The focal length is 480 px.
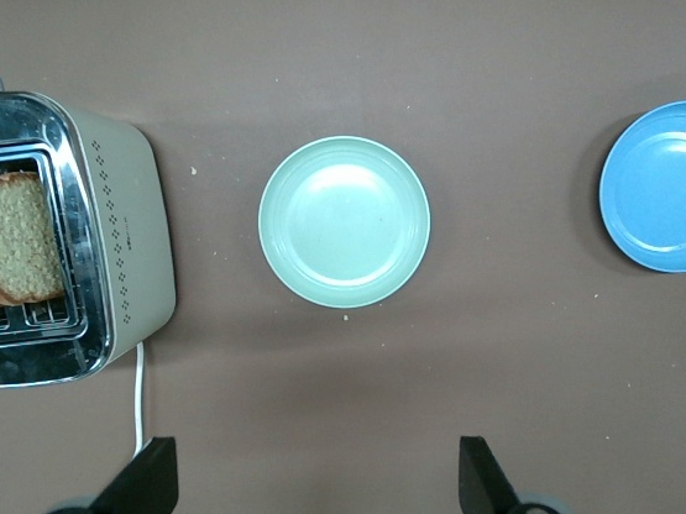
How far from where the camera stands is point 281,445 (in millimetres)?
616

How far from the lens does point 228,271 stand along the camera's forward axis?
0.588 meters

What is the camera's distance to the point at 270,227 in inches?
22.21

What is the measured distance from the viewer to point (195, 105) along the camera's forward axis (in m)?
0.563

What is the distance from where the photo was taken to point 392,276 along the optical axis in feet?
1.878

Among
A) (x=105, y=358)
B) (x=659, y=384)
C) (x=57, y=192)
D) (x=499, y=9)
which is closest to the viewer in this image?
(x=57, y=192)

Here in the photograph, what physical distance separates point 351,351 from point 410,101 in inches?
12.23

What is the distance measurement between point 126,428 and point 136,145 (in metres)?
0.359

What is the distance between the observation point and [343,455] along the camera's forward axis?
24.33 inches

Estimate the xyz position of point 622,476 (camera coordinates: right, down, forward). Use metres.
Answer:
(0.372, 0.292, 0.621)

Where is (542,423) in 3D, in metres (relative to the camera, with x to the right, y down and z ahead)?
(0.259, 0.216, 0.612)

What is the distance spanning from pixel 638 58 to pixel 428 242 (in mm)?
325

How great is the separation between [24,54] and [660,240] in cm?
78.3

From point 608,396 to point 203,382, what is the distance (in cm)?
52.2

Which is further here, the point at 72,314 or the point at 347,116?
the point at 347,116

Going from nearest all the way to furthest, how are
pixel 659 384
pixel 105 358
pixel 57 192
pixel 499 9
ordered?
pixel 57 192
pixel 105 358
pixel 499 9
pixel 659 384

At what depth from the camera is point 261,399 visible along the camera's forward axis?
0.609 metres

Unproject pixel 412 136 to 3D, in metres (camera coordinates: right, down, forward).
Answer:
(0.082, -0.142, 0.567)

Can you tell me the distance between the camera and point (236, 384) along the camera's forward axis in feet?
1.988

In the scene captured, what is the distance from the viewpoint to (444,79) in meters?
0.559

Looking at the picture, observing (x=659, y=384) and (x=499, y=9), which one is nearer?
(x=499, y=9)

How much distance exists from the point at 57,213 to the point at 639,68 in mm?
634

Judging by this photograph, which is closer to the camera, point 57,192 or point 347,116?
point 57,192
